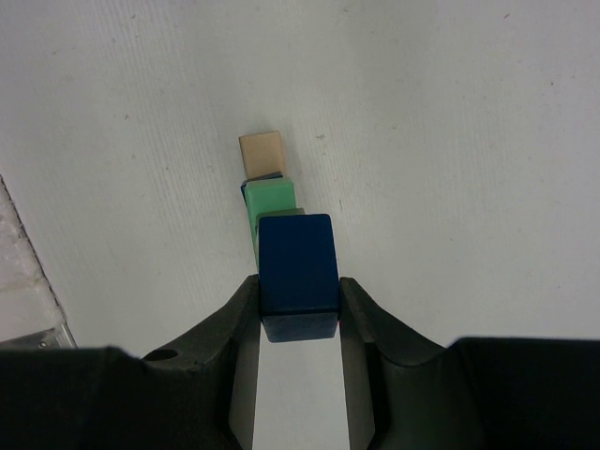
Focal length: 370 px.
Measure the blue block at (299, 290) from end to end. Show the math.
True span ~ 5.1 cm
Endpoints: (296, 216), (301, 340)
Apparent span = sqrt((301 - 296)**2 + (340 - 216)**2) = 124 px
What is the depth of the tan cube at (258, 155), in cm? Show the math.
True span ~ 3.0 cm
Endpoints: (242, 158), (283, 152)
Apparent span = sqrt((283 - 242)**2 + (158 - 152)**2) = 41 px
Depth = focal length * true span / apparent span = 370 * 3.0 / 41 = 27.1 cm
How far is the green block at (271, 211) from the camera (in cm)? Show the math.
True span ~ 2.8 cm
Endpoints: (249, 214), (294, 208)
Apparent span = sqrt((294 - 249)**2 + (214 - 208)**2) = 45 px
Depth = focal length * true span / apparent span = 370 * 2.8 / 45 = 23.0 cm
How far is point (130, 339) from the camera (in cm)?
34.4
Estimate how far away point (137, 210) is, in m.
0.314
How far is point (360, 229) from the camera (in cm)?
33.6
